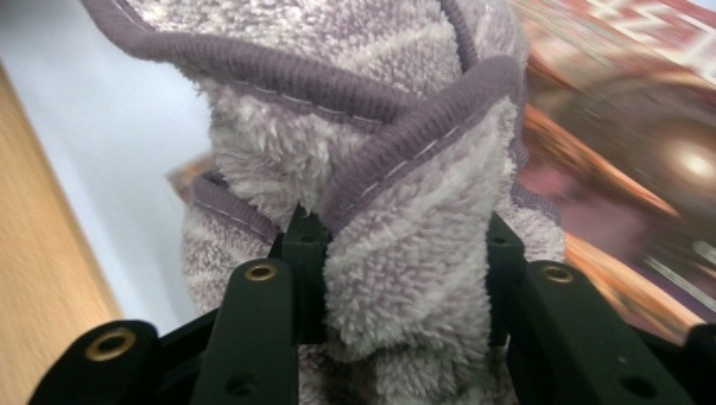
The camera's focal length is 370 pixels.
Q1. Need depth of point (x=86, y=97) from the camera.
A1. 159 millimetres

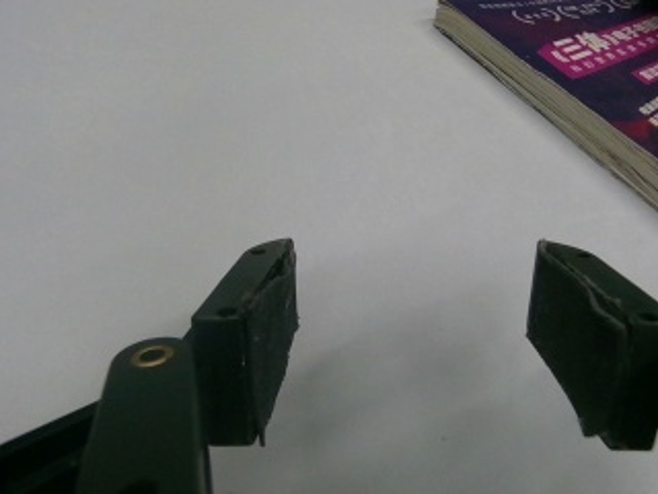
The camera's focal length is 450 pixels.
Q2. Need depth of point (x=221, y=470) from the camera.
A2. 101 millimetres

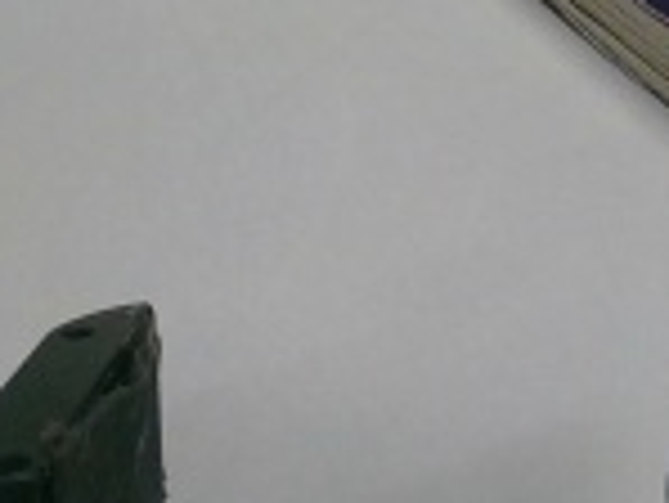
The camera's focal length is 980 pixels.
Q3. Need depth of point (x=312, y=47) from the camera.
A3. 208 millimetres

